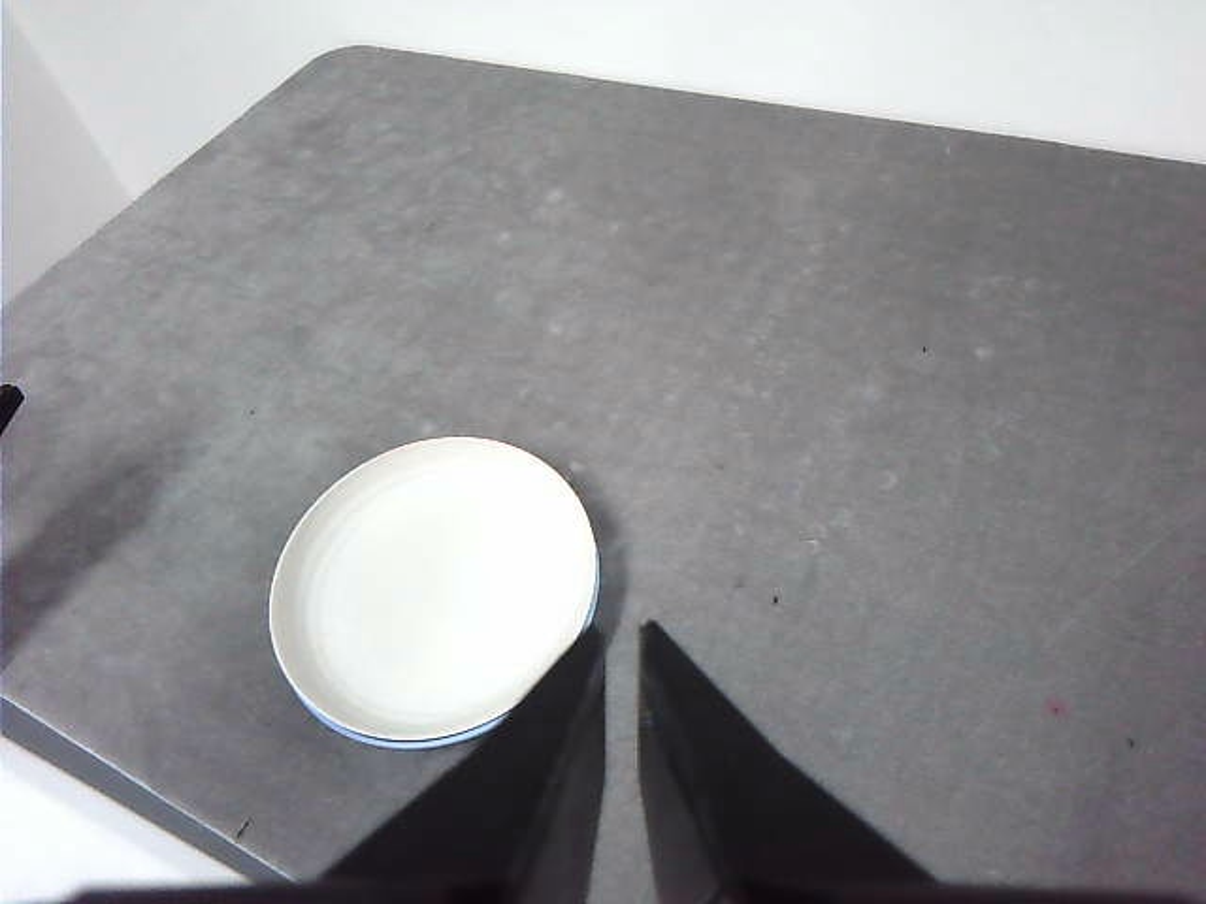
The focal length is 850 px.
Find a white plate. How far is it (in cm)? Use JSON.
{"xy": [438, 579], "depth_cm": 55.1}
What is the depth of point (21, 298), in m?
0.786
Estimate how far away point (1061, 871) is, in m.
0.415
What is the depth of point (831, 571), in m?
0.525
